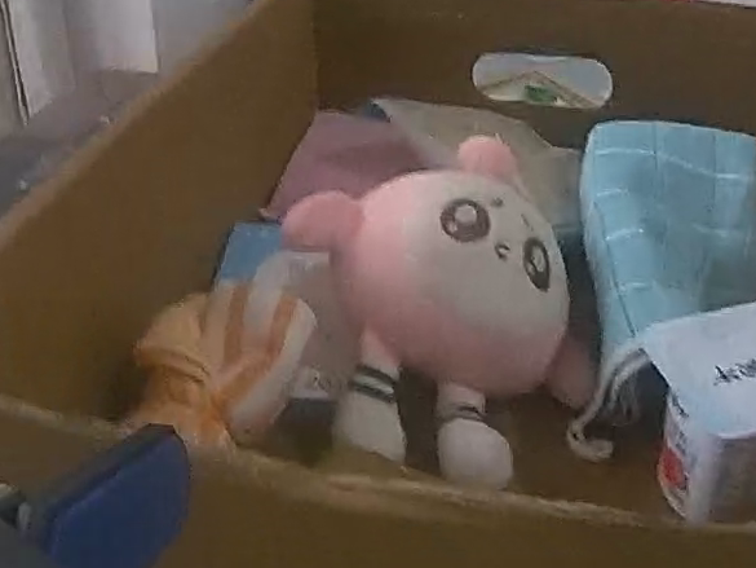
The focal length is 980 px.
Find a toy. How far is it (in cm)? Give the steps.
Pixel: (446, 263)
Edges: (360, 345), (567, 291)
Span in pixels = sqrt((567 - 360)**2 + (345 - 291)**2) = 214 px
True span ~ 8.2 cm
Distance from the camera = focal length * true span / span in pixels = 980 * 8.2 / 214 = 37.6 cm
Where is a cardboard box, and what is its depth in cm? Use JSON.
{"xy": [583, 549], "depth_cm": 21.2}
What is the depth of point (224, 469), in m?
0.21
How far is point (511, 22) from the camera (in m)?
0.54
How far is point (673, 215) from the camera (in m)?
0.40
